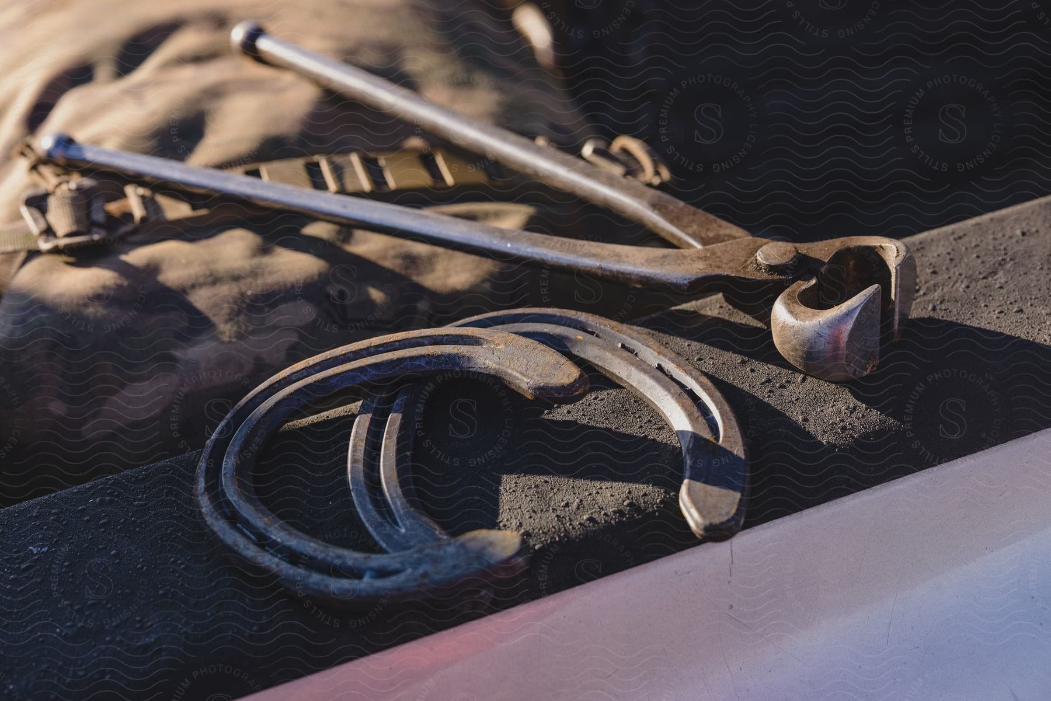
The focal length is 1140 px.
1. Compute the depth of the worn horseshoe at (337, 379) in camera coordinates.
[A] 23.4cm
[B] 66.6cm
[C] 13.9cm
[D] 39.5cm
D
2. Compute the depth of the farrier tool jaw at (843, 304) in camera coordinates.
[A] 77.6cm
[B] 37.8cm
B
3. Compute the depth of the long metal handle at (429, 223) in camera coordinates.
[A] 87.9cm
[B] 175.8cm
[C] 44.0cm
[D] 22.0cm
C
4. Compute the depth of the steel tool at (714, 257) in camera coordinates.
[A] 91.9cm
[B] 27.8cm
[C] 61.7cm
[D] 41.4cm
D
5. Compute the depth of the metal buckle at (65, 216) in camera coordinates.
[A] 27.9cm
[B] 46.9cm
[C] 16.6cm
B
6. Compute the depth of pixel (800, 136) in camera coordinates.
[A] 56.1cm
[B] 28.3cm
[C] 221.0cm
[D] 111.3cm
A
